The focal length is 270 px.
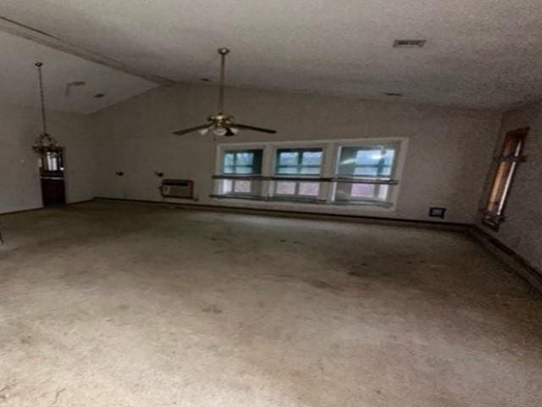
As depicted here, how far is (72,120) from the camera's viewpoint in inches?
261

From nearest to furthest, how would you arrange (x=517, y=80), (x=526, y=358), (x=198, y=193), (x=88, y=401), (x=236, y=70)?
(x=88, y=401), (x=526, y=358), (x=517, y=80), (x=236, y=70), (x=198, y=193)

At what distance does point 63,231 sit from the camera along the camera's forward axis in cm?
433

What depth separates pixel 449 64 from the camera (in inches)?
98.3

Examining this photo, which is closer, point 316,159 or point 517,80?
point 517,80

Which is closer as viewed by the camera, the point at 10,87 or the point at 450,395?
the point at 450,395

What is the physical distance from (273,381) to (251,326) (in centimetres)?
51

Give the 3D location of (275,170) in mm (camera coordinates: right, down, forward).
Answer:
(102, -713, 6012)

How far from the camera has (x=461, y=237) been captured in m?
4.56

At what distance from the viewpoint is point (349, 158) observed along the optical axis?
5.53m

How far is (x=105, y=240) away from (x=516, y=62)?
195 inches

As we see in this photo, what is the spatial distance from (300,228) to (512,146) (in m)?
3.43

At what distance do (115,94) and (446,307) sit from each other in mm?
7071

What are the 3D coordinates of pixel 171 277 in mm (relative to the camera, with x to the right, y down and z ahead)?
(-1000, 744, 2760)

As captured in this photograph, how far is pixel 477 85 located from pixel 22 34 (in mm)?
5297

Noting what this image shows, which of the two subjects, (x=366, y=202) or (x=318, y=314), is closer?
(x=318, y=314)

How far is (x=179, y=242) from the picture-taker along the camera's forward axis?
3910 millimetres

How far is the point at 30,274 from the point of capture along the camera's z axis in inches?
107

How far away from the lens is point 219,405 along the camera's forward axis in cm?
137

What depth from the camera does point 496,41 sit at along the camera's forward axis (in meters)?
1.91

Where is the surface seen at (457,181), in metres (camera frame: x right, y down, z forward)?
(3.26, -0.38, 4.80)

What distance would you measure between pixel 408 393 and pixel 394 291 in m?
1.26

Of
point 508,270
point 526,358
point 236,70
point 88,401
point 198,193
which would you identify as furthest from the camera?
point 198,193
